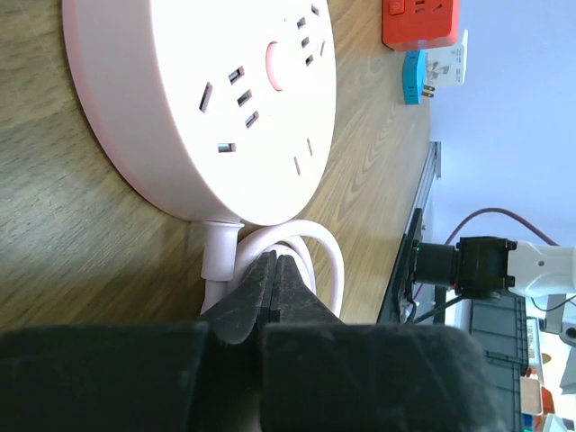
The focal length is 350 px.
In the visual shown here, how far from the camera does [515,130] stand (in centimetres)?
65.6

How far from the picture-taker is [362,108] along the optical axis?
284 mm

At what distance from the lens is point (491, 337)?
7.628ft

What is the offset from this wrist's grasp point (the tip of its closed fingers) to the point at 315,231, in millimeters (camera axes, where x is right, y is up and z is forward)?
(18, 11, 20)

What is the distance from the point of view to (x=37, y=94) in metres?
0.08

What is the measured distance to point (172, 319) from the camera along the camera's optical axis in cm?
11.8

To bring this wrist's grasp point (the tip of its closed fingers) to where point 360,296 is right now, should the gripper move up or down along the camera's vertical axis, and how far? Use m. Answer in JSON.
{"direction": "down", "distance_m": 0.054}

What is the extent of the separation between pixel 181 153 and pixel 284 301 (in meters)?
0.04

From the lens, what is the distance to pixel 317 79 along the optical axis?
140mm

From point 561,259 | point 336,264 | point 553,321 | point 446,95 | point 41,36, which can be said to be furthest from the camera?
point 553,321

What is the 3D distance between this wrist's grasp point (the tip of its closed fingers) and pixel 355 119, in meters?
0.17

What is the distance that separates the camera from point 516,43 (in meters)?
0.57

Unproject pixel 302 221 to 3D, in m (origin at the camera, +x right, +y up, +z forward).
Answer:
(0.006, 0.000, 0.160)

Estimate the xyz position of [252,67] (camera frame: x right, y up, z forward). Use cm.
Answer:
(-1.1, 4.4, 10.1)

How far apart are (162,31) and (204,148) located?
0.03 metres

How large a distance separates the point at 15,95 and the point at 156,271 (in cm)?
5.8

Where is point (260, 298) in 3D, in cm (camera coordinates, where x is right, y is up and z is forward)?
(-0.8, -2.1, 9.4)

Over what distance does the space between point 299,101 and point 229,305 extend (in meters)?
0.08

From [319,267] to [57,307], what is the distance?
0.16 meters

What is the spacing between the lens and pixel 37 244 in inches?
3.11

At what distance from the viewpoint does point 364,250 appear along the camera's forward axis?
1.071 ft

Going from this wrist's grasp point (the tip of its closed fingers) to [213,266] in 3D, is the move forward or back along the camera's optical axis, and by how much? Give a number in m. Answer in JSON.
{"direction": "back", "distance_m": 0.030}

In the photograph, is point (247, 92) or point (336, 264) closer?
point (247, 92)

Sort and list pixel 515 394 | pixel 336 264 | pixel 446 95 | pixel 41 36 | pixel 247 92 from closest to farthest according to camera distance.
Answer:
pixel 41 36 < pixel 247 92 < pixel 336 264 < pixel 446 95 < pixel 515 394

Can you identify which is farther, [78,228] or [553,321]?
[553,321]

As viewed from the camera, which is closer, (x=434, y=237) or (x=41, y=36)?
(x=41, y=36)
